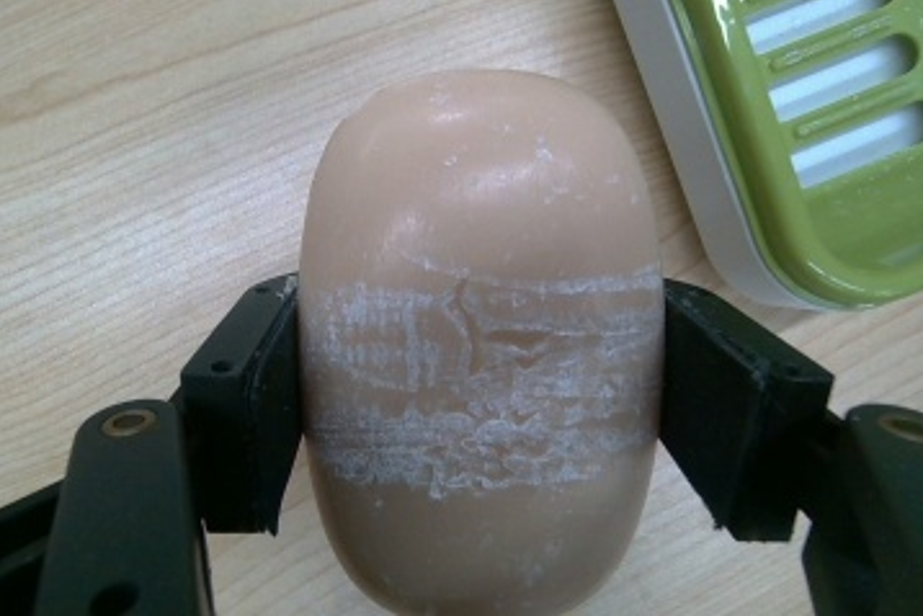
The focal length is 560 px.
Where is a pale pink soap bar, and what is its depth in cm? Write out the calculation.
Position in the image: (483, 302)
Edge pixels: (302, 342), (661, 342)
Apparent size = 661 - 302 = 359 px
True size ≈ 4.7 cm
Distance from the camera = focal length · true size / apparent size = 560 · 4.7 / 359 = 7.3 cm
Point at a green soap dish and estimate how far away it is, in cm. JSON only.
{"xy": [805, 86], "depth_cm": 13.4}
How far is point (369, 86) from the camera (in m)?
0.137
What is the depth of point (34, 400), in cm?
13.6
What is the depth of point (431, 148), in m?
0.069
